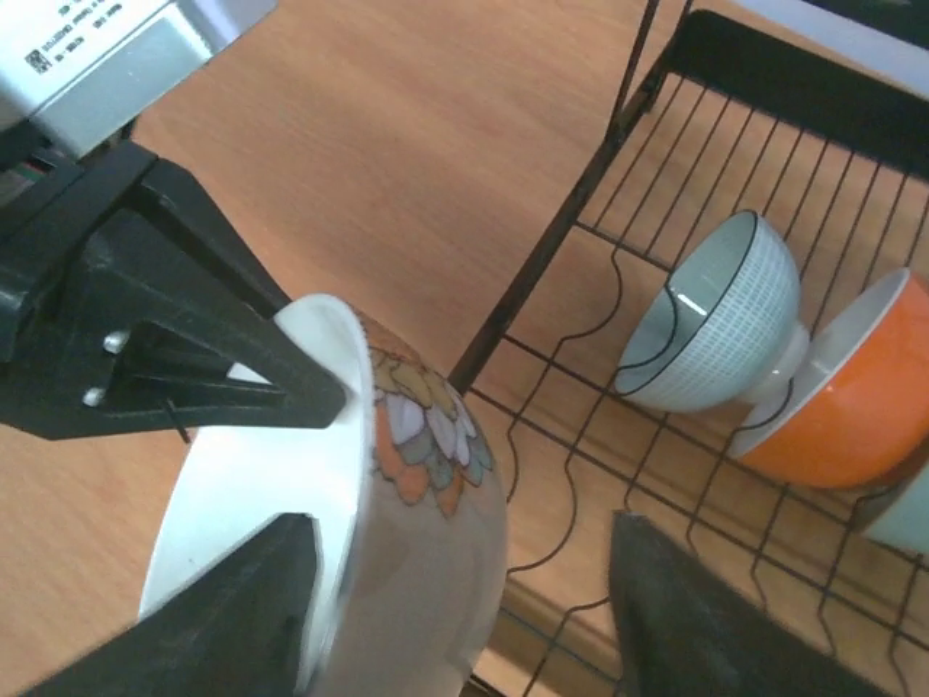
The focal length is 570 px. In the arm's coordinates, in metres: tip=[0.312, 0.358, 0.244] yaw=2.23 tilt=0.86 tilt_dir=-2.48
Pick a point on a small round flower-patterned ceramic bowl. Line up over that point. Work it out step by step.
Small round flower-patterned ceramic bowl: at (414, 479)
Spot straight below the gripper: (464, 551)
Offset right in the picture ≈ -0.009 m
Offset up in the picture ≈ 0.011 m
Picture right, in the arm's axes = (cos(yaw), sin(yaw)) = (cos(2.23), sin(2.23)) = (-0.612, 0.790)
Picture up, in the arm's axes = (-sin(yaw), cos(yaw)) = (-0.790, -0.612)
Move = offset right × picture right + offset up × picture up = -0.009 × (-0.612, 0.790) + 0.011 × (-0.790, -0.612) = (-0.003, -0.014) m
New position = tip + move = (0.312, 0.358) + (-0.003, -0.014) = (0.309, 0.344) m
Distance to move = √((-0.003)² + (-0.014)²) = 0.014 m
Already lined up (within 0.02 m)? 0.014 < 0.02, so yes
